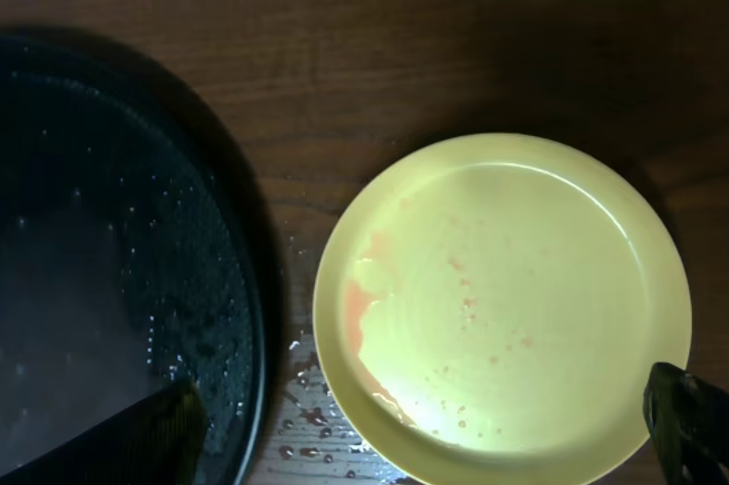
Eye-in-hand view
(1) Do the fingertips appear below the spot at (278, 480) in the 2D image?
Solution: No.
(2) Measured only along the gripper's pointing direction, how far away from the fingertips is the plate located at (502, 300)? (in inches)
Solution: 5.4 inches or so.
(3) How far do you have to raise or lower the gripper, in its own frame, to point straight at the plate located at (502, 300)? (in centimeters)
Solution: Shift 5.7 centimeters down.
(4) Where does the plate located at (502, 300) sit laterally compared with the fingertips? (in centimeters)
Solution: Probably 4.9 centimeters right.
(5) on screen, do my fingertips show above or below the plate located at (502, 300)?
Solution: In the frame, the fingertips are below the plate located at (502, 300).
